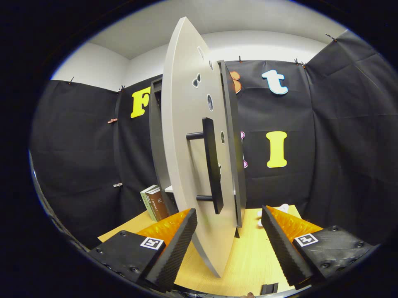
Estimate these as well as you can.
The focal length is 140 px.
In terms of distance to the camera, between the cabinet located at x=158, y=136 and the spot at pixel x=300, y=185 the larger belongs to the spot at pixel x=300, y=185.
Looking at the spot at pixel x=331, y=166 and the spot at pixel x=236, y=55, what sits nearer the lens is the spot at pixel x=331, y=166.
Of the spot at pixel x=275, y=214 and the spot at pixel x=302, y=160, the one in front from the camera's view is the spot at pixel x=275, y=214.
Of the spot at pixel x=118, y=136 and the spot at pixel x=268, y=103, the shallower in depth is the spot at pixel x=268, y=103.
The cabinet located at x=158, y=136 and the spot at pixel x=331, y=166 are 119 centimeters apart.
Measured point to point, the spot at pixel x=302, y=160 and the spot at pixel x=236, y=55 are 122 centimeters apart.
